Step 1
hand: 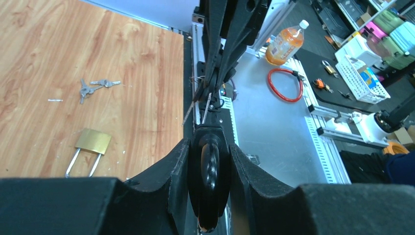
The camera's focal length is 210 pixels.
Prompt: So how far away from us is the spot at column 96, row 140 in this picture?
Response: It's roughly 436 mm from the lens.

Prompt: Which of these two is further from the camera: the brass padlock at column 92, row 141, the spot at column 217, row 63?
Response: The brass padlock at column 92, row 141, it's more distant.

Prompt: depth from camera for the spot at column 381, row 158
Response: The camera is 1022 mm from the spot at column 381, row 158.

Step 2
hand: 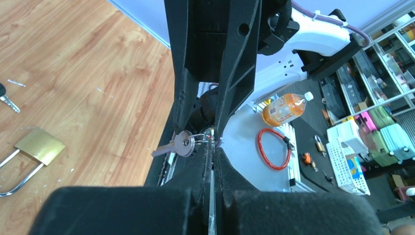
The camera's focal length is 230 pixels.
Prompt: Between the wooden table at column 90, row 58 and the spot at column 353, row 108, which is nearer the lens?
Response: Looks like the wooden table at column 90, row 58.

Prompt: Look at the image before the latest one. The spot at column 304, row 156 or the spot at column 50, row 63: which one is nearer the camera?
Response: The spot at column 50, row 63.

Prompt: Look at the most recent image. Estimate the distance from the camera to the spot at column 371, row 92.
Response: Around 4161 mm.

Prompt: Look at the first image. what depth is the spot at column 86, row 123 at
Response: It's 462 mm away.

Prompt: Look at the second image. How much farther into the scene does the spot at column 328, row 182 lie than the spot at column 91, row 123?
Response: I'd say 658 mm.

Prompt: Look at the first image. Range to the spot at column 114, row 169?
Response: Roughly 438 mm.

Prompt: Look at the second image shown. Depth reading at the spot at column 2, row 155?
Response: Roughly 367 mm from the viewpoint.

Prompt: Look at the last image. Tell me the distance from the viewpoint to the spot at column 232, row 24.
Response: Roughly 165 mm from the viewpoint.

